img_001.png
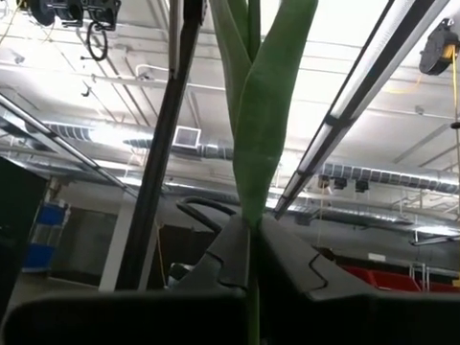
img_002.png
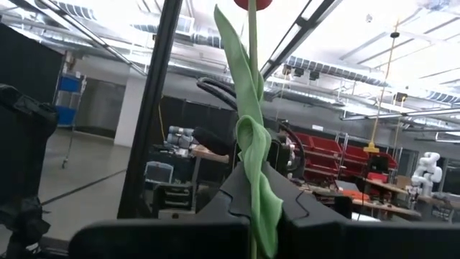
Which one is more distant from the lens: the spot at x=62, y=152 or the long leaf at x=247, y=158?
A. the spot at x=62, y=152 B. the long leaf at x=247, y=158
A
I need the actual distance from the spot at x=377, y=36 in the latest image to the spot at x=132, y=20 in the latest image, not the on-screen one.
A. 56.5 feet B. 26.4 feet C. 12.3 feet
C
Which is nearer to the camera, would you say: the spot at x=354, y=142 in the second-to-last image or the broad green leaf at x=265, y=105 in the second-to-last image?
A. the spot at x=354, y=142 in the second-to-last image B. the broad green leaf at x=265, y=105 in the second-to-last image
B
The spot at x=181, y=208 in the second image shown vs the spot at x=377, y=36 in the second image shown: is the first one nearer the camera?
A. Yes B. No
A
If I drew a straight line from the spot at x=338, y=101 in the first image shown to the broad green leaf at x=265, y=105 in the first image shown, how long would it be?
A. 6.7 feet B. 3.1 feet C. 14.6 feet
A
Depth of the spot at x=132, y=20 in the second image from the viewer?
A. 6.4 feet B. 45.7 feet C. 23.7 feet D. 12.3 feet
D
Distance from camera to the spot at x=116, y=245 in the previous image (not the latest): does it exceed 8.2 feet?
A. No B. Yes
B
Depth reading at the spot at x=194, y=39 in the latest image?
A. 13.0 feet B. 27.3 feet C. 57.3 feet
A
